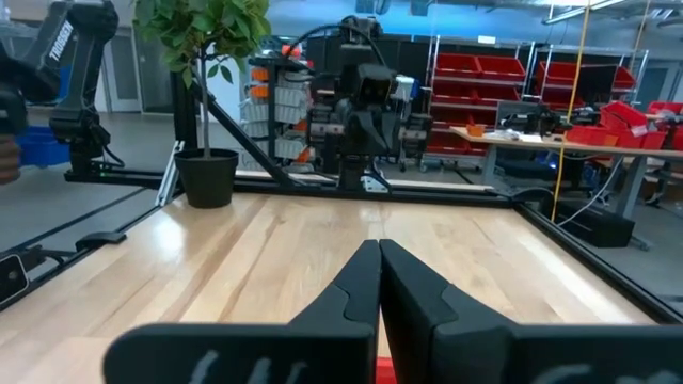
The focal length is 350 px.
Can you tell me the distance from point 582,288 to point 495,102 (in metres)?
3.51

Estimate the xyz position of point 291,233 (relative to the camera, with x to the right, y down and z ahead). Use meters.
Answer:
(-0.084, 0.065, 0.559)

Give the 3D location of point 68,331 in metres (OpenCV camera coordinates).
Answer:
(-0.260, 0.131, 0.324)

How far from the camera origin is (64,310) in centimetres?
35.1

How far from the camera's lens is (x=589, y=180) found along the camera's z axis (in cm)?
315.4

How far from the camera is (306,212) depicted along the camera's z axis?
0.64 metres

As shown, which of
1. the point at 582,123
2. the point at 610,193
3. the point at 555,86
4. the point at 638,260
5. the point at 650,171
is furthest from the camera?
the point at 555,86

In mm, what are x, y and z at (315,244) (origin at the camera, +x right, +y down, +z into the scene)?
(-43, 78, 523)

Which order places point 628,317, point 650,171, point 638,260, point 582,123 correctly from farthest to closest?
point 650,171 → point 582,123 → point 638,260 → point 628,317

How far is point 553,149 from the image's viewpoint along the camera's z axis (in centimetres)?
217.9

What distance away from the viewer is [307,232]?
56.7 cm

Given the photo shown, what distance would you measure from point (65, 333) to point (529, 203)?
2.491 ft

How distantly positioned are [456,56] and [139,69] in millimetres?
3981

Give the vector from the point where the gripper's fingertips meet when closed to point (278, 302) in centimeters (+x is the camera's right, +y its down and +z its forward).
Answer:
(-8.4, 10.3, 27.5)

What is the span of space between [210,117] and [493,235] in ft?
1.89

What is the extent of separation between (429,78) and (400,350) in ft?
12.78

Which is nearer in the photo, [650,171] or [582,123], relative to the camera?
[582,123]

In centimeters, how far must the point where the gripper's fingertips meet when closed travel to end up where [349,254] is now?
40.0

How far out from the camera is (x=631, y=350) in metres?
0.04

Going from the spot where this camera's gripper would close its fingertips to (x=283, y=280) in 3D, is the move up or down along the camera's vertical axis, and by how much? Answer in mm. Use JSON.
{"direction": "down", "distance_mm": 89}

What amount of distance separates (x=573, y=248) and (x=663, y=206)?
3767 mm

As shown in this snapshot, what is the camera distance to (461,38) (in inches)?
142.54

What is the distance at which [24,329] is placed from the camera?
1.063 feet

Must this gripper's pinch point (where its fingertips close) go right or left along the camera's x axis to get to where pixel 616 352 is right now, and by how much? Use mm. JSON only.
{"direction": "right", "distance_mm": 18}

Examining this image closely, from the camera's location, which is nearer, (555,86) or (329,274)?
(329,274)

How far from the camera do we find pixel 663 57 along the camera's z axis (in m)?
4.04

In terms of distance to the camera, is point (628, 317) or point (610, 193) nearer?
point (628, 317)
